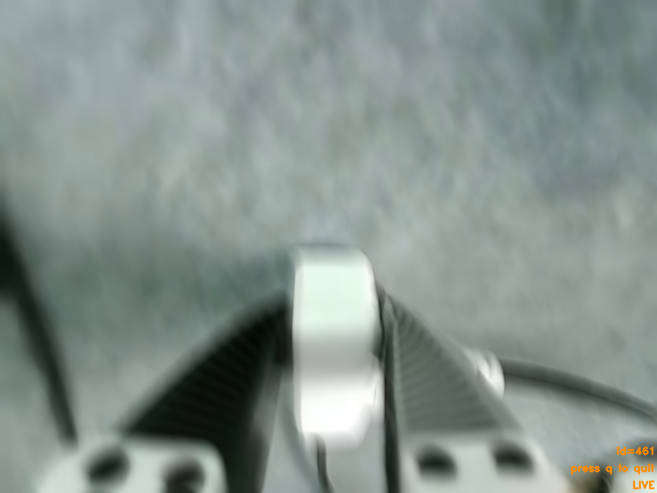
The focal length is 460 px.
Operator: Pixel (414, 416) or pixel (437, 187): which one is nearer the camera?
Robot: pixel (414, 416)
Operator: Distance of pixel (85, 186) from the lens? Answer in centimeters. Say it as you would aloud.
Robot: eleven centimetres
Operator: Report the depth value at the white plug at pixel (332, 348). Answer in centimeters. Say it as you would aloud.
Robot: twelve centimetres
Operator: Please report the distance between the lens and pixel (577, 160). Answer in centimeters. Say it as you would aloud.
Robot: twelve centimetres
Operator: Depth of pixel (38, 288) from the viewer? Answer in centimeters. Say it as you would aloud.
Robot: thirteen centimetres
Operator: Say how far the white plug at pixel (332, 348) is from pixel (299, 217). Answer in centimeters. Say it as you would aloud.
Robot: three centimetres
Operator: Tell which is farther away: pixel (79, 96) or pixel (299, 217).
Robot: pixel (299, 217)
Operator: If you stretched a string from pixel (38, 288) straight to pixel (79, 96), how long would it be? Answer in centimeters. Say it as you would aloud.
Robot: six centimetres
